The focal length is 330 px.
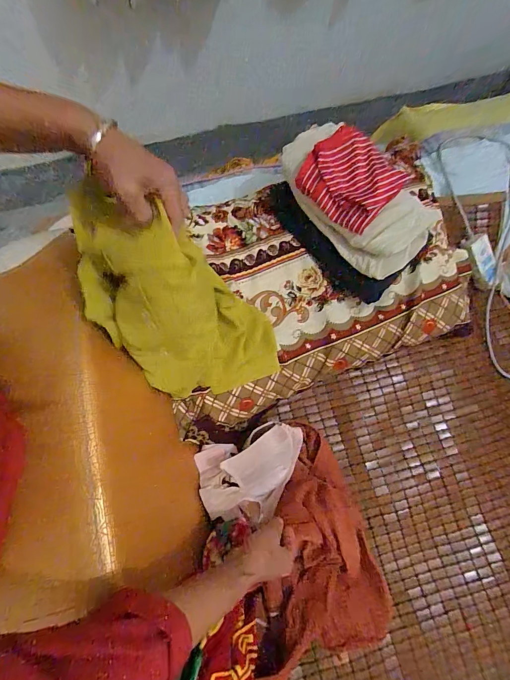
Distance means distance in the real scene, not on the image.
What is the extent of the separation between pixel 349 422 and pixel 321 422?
59 millimetres

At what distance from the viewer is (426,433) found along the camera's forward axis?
705mm

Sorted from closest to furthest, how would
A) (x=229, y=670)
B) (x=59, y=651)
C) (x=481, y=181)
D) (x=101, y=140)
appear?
(x=59, y=651), (x=101, y=140), (x=229, y=670), (x=481, y=181)

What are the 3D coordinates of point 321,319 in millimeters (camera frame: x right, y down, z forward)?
(123, -37, 617)

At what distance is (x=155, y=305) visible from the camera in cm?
41.1

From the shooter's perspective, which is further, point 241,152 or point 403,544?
point 241,152

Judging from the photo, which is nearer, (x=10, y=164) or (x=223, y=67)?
(x=10, y=164)

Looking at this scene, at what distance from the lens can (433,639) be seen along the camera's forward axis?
23.80 inches

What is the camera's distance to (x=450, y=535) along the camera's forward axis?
655mm

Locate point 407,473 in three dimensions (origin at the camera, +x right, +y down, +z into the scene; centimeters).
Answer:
(31.1, 27.2, 67.7)

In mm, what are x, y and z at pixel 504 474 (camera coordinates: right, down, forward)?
(517, 278, 689)

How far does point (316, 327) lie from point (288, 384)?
119 mm

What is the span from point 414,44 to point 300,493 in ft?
4.450

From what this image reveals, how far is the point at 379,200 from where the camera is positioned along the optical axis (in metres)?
0.509

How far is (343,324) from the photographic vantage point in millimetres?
618

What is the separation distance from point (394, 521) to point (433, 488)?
0.107 meters

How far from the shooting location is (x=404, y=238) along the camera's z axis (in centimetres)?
52.9

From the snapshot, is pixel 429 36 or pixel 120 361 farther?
pixel 429 36

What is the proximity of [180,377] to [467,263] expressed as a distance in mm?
655

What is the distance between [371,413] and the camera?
2.299ft

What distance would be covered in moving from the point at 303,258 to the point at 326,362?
196 millimetres

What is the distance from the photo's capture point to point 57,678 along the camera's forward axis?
0.745ft

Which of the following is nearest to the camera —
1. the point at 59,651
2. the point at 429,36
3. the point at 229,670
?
the point at 59,651
